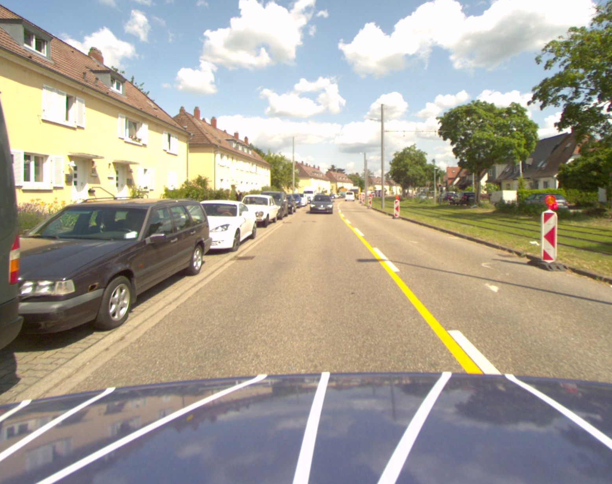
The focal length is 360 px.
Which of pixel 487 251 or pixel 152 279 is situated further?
pixel 487 251

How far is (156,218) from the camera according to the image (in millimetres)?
5730

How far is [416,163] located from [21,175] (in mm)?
63499

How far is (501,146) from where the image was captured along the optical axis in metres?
29.5

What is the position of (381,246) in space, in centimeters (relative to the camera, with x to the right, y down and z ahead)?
(268, 12, 1262)

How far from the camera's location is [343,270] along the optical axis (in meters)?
8.76

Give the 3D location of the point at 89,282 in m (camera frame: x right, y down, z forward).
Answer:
(-2.27, 0.39, 4.02)

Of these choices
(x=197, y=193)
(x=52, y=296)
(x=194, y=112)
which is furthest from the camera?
(x=194, y=112)

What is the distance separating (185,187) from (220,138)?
52.1 feet

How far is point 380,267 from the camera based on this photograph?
8.96 meters

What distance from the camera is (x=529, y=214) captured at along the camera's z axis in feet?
74.6

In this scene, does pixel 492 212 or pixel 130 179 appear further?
pixel 492 212

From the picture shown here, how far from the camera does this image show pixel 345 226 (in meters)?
21.0

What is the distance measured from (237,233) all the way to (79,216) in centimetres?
477

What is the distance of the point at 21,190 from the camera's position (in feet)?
45.5

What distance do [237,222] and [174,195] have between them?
53.5 feet

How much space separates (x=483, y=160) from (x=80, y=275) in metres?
40.4

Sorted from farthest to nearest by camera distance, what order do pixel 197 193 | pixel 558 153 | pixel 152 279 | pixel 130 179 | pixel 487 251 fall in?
1. pixel 558 153
2. pixel 197 193
3. pixel 130 179
4. pixel 487 251
5. pixel 152 279

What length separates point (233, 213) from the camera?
11.4 metres

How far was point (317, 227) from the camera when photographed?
57.3 feet

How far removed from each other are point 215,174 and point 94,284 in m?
35.2

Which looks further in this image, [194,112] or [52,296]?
[194,112]

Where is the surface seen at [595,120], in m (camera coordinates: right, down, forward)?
(16.63, -6.94, 18.86)
